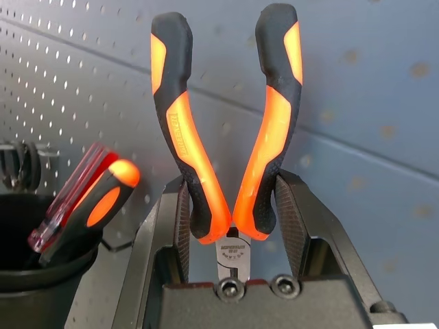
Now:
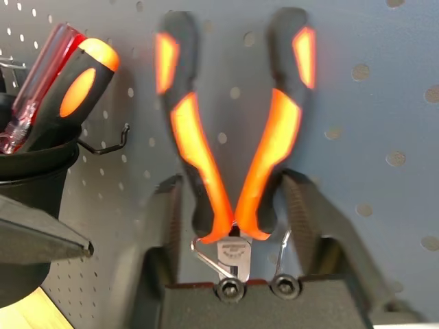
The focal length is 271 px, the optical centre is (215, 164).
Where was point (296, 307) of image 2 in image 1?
on the gripper
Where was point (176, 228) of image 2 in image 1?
on the gripper
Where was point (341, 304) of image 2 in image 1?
on the gripper
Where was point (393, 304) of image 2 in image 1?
on the gripper
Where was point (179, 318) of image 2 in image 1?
on the gripper
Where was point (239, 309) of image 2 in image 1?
on the gripper
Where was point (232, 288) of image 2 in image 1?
on the gripper
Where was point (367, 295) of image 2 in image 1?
on the gripper
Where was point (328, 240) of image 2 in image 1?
on the gripper
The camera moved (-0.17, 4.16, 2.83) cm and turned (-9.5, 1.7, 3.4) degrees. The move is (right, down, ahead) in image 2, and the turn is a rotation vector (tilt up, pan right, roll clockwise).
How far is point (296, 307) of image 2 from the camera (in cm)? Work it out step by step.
Same point in image 1: it moves with the camera, so can't triangulate
Depth by eye ~ 6.8 cm
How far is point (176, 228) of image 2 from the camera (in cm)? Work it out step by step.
Same point in image 1: it moves with the camera, so can't triangulate
Depth by eye ~ 11.0 cm
